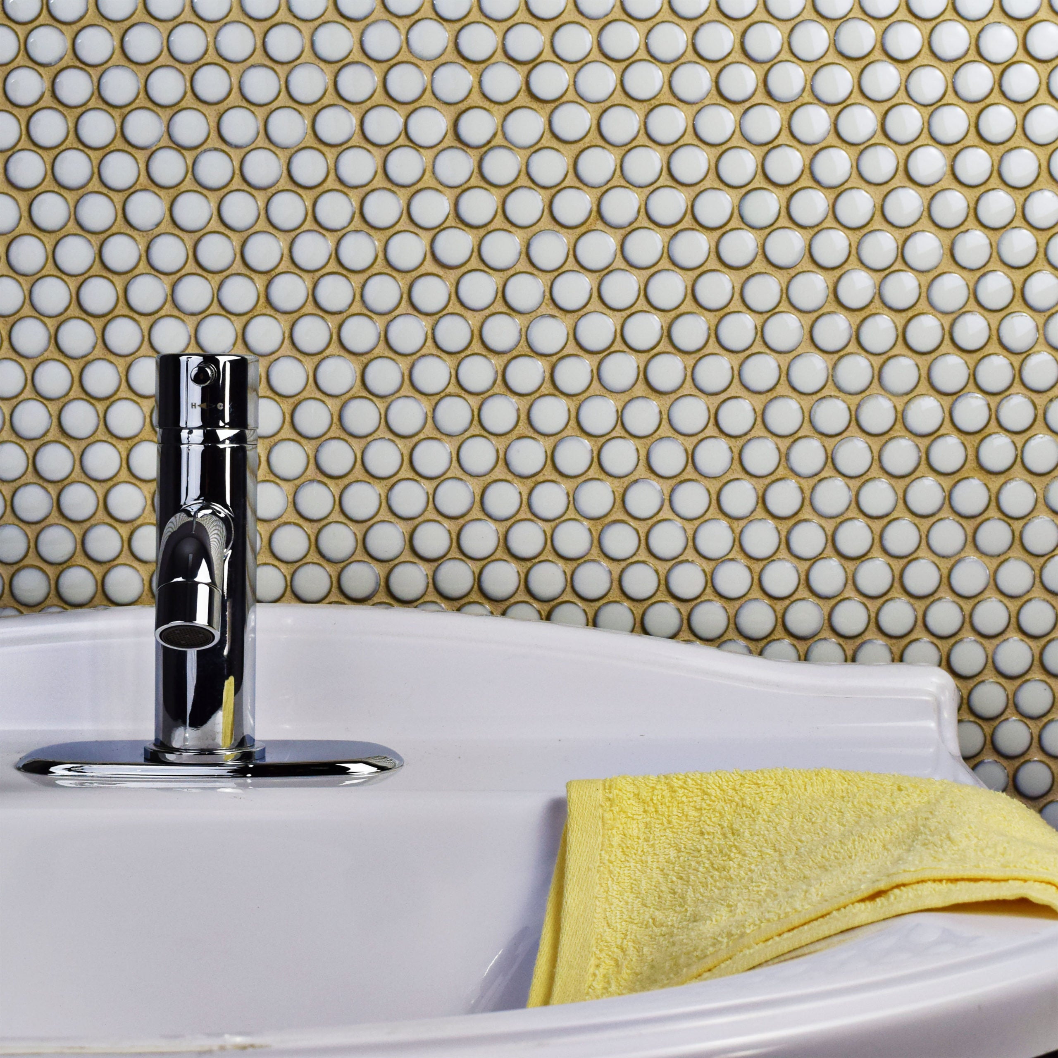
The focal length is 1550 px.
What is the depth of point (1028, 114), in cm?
72.0
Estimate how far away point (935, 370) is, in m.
0.726
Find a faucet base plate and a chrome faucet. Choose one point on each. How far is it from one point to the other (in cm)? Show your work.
Faucet base plate: pixel (216, 770), depth ≈ 64.0 cm
Chrome faucet: pixel (205, 603), depth ≈ 63.0 cm
Gap in the image plane ≈ 6.9 cm
Depth gap = 64.0 − 63.0 = 1.0 cm
Straight-line distance = √(gap in the image plane² + depth gap²) = √(6.9² + 1.0²) = 7.0 cm
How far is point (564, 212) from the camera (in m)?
0.723
